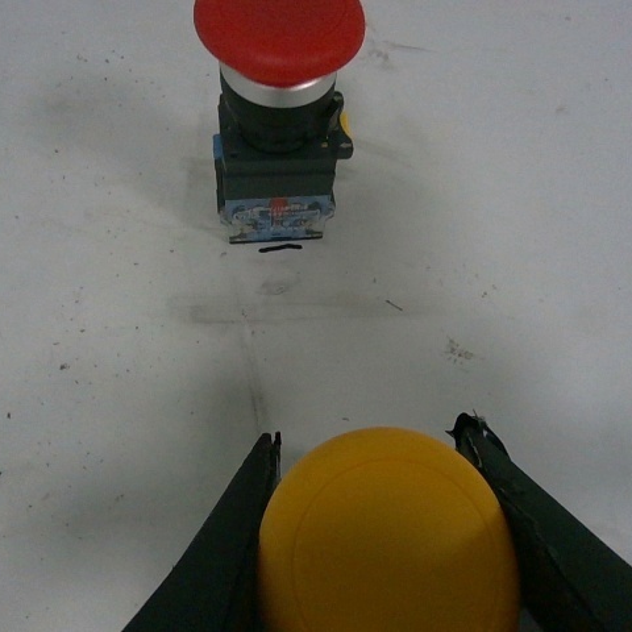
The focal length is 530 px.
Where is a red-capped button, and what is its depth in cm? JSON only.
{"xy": [279, 42], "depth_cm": 11.3}
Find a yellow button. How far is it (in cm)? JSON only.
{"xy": [385, 532], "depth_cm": 7.0}
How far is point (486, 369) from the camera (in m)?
0.166
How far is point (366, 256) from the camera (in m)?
0.178
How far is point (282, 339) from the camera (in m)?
0.164
